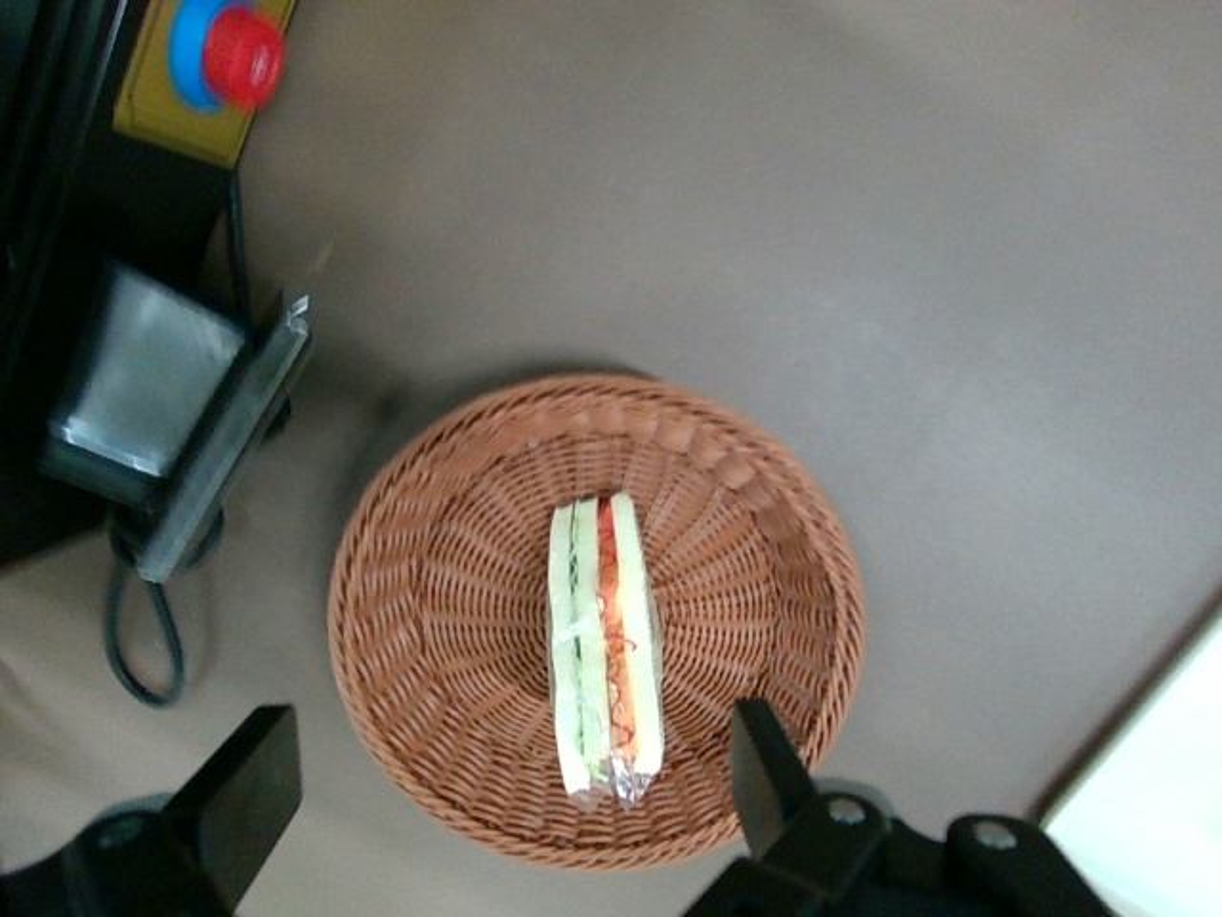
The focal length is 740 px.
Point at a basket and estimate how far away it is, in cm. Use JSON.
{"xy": [766, 518], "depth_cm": 42.1}
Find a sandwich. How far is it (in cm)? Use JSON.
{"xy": [606, 648], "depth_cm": 36.9}
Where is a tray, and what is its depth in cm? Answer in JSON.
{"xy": [1167, 791], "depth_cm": 47.9}
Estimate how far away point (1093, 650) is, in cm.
46.3
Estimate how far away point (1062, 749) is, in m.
0.478
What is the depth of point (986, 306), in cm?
41.9
